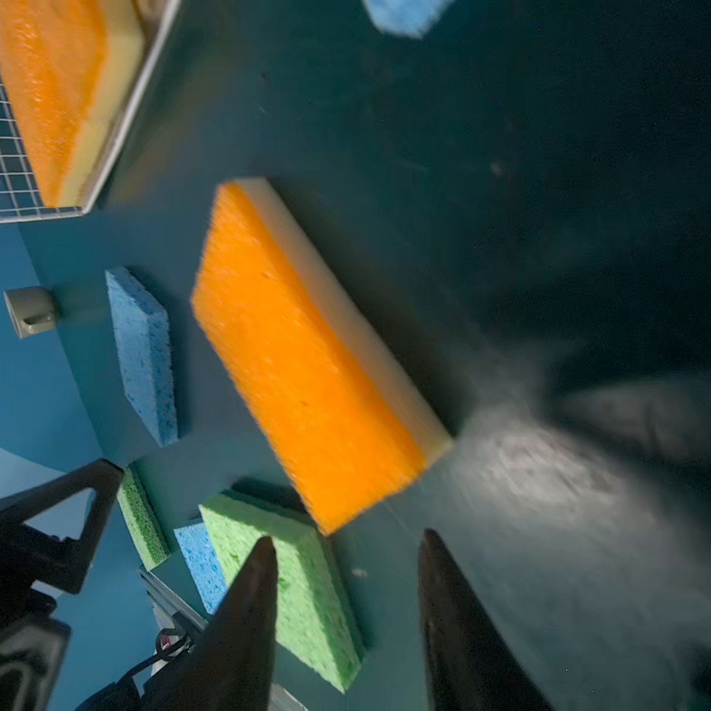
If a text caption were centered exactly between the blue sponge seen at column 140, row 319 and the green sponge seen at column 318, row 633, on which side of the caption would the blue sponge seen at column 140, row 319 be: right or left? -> Left.
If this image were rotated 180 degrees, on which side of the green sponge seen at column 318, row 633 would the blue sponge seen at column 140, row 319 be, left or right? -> Right.
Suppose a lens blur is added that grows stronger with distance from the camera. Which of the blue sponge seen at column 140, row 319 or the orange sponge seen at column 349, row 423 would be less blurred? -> The orange sponge.
